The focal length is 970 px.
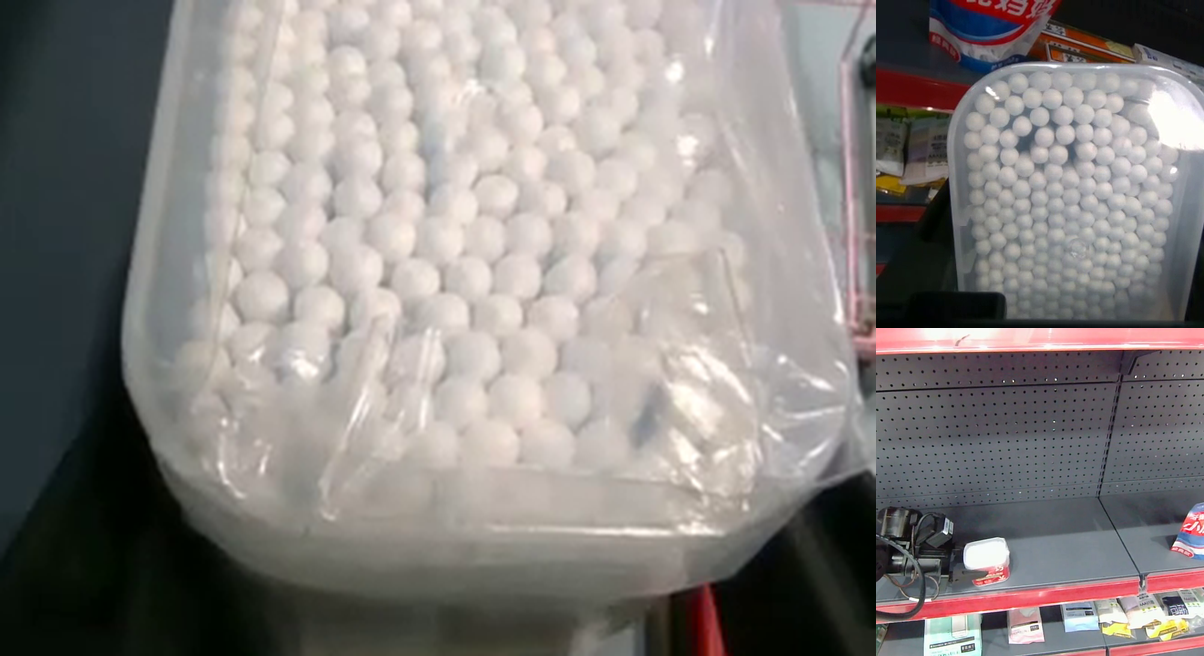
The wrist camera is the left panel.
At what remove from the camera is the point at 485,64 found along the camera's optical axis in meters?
0.107

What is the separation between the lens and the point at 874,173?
4.442 feet

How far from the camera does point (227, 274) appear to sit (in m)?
0.092

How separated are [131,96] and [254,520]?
147 millimetres

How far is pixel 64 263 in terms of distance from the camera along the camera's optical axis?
18.4 centimetres

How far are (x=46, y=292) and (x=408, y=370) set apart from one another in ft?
0.380

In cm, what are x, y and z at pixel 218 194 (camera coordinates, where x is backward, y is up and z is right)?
(-9.6, 1.3, -2.2)

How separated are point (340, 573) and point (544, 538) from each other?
0.061 feet

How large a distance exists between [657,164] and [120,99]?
0.457 feet

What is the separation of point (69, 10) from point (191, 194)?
0.147m

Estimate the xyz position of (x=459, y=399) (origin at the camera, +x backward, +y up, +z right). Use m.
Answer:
(-0.089, -0.007, 0.001)

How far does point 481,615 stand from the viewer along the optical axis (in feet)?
0.337

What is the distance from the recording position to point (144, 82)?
208 millimetres

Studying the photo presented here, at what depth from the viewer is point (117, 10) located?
218 millimetres

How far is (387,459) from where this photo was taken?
0.087 metres

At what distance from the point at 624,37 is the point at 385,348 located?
4.7 centimetres

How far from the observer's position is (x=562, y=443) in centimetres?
8.9

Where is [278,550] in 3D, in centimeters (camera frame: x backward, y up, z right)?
(-8.5, -2.0, -1.4)
